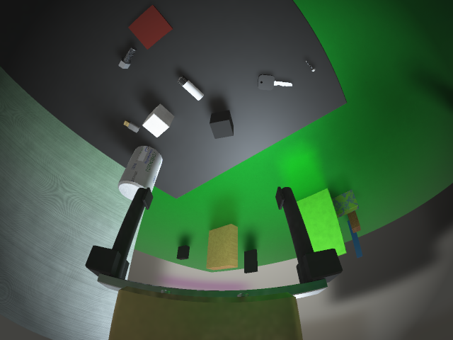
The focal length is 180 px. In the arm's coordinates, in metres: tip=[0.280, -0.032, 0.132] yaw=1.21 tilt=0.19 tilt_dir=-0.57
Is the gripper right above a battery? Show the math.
Battery: pixel (190, 88)
Where the gripper would land: (223, 87)
Error right in the picture ≈ -0.053 m
Error up in the picture ≈ 0.005 m
Picture right, in the arm's axes = (cos(yaw), sin(yaw)) = (cos(1.21), sin(1.21)) = (0.353, 0.936)
Picture up, in the arm's axes = (-sin(yaw), cos(yaw)) = (-0.936, 0.353)
Move = error right × picture right + error up × picture up = -0.053 × (0.353, 0.936) + 0.005 × (-0.936, 0.353) = (-0.023, -0.048) m
Target = tip + move = (0.280, -0.032) + (-0.023, -0.048) = (0.257, -0.080) m
Length of the move = √((-0.023)² + (-0.048)²) = 0.053 m
Lined up (within 0.02 m)? 0.053 ≥ 0.02, so no
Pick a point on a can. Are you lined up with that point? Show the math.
Can: pixel (140, 171)
Where the gripper would land: (223, 87)
Error right in the picture ≈ -0.165 m
Error up in the picture ≈ -0.131 m
Picture right, in the arm's axes = (cos(yaw), sin(yaw)) = (cos(1.21), sin(1.21)) = (0.353, 0.936)
Picture up, in the arm's axes = (-sin(yaw), cos(yaw)) = (-0.936, 0.353)
Move = error right × picture right + error up × picture up = -0.165 × (0.353, 0.936) + (-0.131) × (-0.936, 0.353) = (0.064, -0.201) m
Target = tip + move = (0.280, -0.032) + (0.064, -0.201) = (0.344, -0.233) m
Length of the move = √(0.064² + (-0.201)²) = 0.211 m
Lined up (within 0.02 m)? 0.211 ≥ 0.02, so no
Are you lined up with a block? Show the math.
Block: pixel (221, 124)
Where the gripper would land: (223, 87)
Error right in the picture ≈ -0.002 m
Error up in the picture ≈ -0.054 m
Picture right, in the arm's axes = (cos(yaw), sin(yaw)) = (cos(1.21), sin(1.21)) = (0.353, 0.936)
Picture up, in the arm's axes = (-sin(yaw), cos(yaw)) = (-0.936, 0.353)
Move = error right × picture right + error up × picture up = -0.002 × (0.353, 0.936) + (-0.054) × (-0.936, 0.353) = (0.050, -0.021) m
Target = tip + move = (0.280, -0.032) + (0.050, -0.021) = (0.330, -0.053) m
Length of the move = √(0.050² + (-0.021)²) = 0.054 m
Lined up (within 0.02 m)? 0.054 ≥ 0.02, so no
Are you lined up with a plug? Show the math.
Plug: pixel (132, 126)
Where the gripper would land: (223, 87)
Error right in the picture ≈ -0.192 m
Error up in the picture ≈ -0.069 m
Picture right, in the arm's axes = (cos(yaw), sin(yaw)) = (cos(1.21), sin(1.21)) = (0.353, 0.936)
Picture up, in the arm's axes = (-sin(yaw), cos(yaw)) = (-0.936, 0.353)
Move = error right × picture right + error up × picture up = -0.192 × (0.353, 0.936) + (-0.069) × (-0.936, 0.353) = (-0.003, -0.204) m
Target = tip + move = (0.280, -0.032) + (-0.003, -0.204) = (0.277, -0.236) m
Length of the move = √((-0.003)² + (-0.204)²) = 0.204 m
Lined up (within 0.02 m)? 0.204 ≥ 0.02, so no
